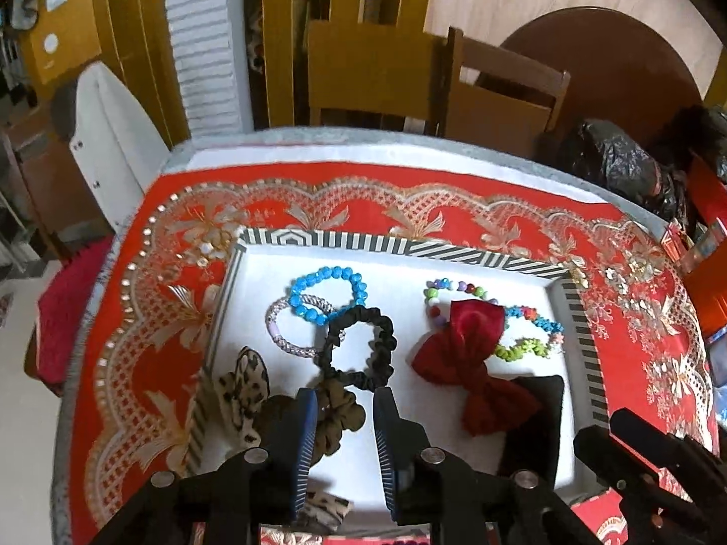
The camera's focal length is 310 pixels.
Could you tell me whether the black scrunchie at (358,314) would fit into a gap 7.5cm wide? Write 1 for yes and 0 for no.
1
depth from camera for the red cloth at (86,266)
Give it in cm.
65.4cm
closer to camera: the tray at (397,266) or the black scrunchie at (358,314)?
the black scrunchie
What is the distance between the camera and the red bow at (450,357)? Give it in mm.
232mm
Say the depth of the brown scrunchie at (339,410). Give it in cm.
21.0cm
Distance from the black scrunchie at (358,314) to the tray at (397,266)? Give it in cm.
7.2cm
